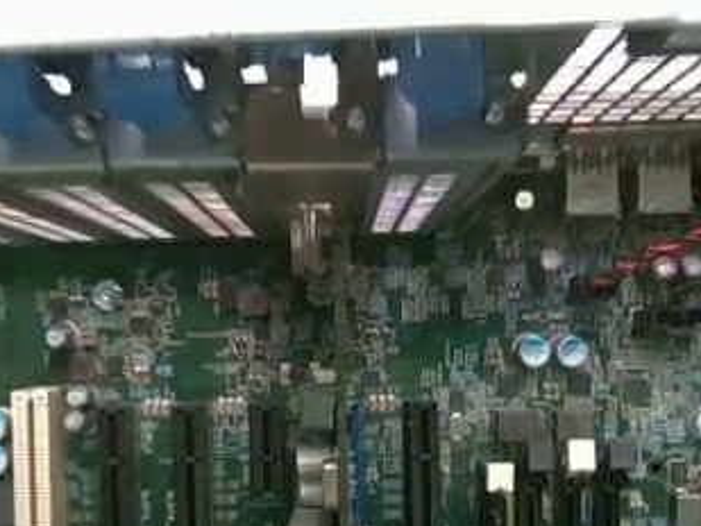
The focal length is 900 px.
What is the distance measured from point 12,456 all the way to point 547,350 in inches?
5.75

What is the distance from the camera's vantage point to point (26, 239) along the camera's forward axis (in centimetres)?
22.4

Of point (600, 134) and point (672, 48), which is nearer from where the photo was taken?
point (672, 48)

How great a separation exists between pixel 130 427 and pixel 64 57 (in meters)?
0.130

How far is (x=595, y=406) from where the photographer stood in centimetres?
24.0

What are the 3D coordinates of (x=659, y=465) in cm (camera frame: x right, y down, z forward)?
(8.2, 5.5, 23.9)

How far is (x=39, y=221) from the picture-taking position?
190 mm

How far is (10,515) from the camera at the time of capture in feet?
0.762

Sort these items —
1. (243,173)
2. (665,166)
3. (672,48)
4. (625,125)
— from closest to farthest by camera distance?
(672,48), (243,173), (625,125), (665,166)

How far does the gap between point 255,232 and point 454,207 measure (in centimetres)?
5.3

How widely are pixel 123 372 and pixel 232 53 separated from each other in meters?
0.129

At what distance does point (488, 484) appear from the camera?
21.9 cm

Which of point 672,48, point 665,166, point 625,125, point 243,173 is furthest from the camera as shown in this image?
point 665,166

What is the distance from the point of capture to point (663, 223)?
24.0cm

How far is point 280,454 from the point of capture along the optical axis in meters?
0.237

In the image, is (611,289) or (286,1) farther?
(611,289)

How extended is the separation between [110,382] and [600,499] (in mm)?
135

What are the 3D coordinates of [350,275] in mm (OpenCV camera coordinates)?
(0, 4, 243)

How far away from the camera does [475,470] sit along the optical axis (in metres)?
0.238

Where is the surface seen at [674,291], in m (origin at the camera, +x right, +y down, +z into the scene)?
(0.086, 0.008, 0.241)

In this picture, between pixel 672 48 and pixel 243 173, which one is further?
pixel 243 173

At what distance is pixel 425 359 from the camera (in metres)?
0.241

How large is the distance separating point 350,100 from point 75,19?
50 millimetres
